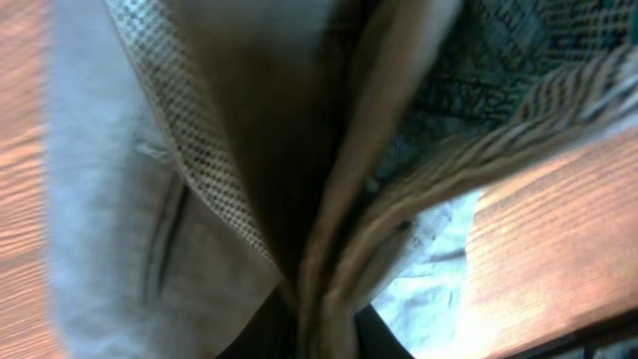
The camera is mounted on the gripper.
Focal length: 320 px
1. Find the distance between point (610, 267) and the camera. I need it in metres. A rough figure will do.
0.32 m
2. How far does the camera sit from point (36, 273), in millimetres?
239 mm
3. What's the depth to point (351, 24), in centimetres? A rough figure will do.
19 cm
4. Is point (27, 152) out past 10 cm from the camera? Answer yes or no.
yes
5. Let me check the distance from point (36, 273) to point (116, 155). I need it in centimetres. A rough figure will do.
12 cm
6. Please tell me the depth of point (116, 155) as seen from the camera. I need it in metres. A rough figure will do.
0.21 m
